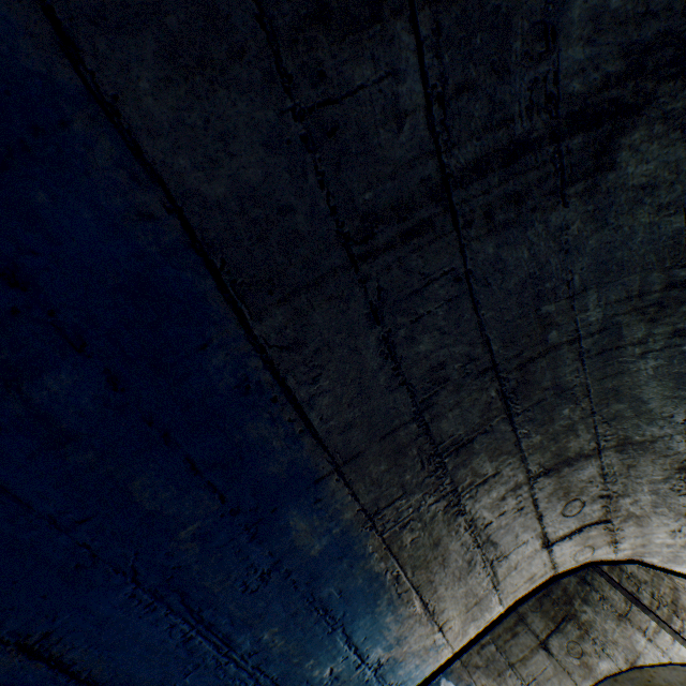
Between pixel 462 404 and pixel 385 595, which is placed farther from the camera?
pixel 385 595

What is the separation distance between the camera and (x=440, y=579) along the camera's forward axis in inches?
59.1

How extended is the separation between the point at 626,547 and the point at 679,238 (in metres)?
1.63

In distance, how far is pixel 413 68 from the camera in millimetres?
817

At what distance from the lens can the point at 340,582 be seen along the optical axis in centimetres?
129

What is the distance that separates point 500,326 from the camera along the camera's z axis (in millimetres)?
1196

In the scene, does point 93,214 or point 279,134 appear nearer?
point 93,214

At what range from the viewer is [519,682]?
282 cm

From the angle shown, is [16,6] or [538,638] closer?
[16,6]

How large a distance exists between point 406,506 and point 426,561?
0.33 metres

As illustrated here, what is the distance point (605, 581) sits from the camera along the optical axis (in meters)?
2.82

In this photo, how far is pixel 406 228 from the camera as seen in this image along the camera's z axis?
3.19 feet

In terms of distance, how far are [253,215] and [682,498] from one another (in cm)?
214

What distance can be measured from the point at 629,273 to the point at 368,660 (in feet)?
6.01

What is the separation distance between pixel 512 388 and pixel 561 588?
3.01m

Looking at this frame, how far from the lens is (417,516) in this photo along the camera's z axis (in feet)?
4.41

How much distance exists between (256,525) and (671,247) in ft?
5.12

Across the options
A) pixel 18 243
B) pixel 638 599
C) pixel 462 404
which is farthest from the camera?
pixel 638 599

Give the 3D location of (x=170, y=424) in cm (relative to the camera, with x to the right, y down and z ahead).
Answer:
(-45, 22, 90)

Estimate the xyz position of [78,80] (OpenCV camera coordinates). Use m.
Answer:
(-0.47, -0.46, 0.60)

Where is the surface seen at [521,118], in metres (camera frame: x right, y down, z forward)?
(0.48, -0.61, 0.93)

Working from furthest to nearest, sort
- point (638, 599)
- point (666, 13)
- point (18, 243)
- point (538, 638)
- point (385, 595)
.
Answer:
1. point (538, 638)
2. point (638, 599)
3. point (385, 595)
4. point (666, 13)
5. point (18, 243)

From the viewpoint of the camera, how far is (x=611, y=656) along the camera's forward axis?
265 cm
